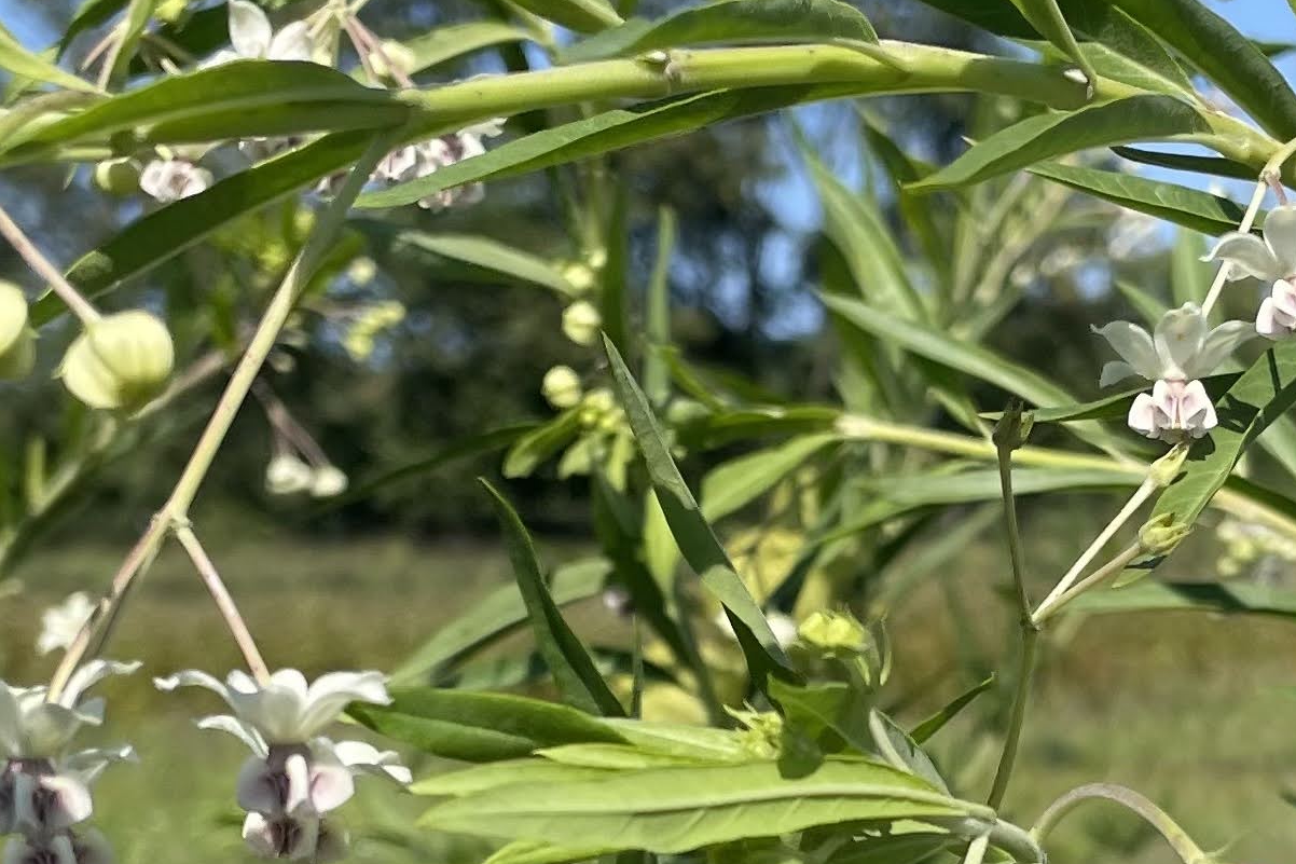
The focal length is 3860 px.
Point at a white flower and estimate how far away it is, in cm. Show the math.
Pixel: (299, 754)
Edges: (265, 676), (334, 859)
Span in pixels = sqrt((334 - 265)^2 + (859 - 676)^2) = 196 px
Physical span: about 2.3 cm
Depth = focal length * physical span / span in pixels = 3860 * 2.3 / 196 = 45.3 cm
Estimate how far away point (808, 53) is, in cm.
42.8
